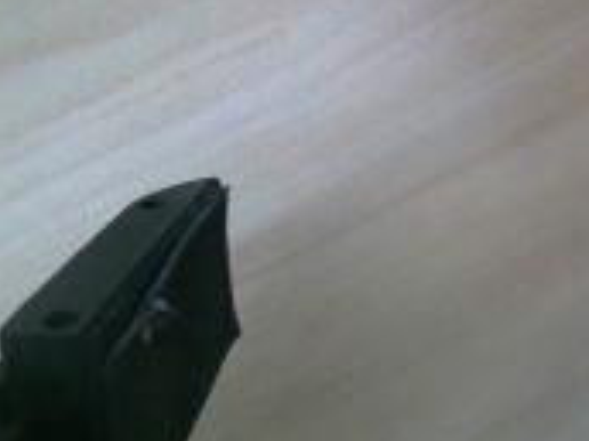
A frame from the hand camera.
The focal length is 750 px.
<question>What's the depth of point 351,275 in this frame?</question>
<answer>It's roughly 14 cm from the lens.</answer>
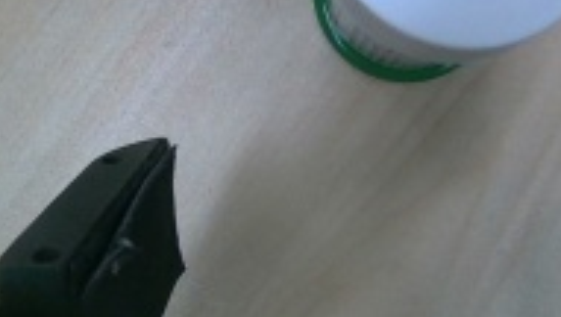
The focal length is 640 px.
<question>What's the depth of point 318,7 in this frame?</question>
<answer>It's roughly 13 cm from the lens.</answer>
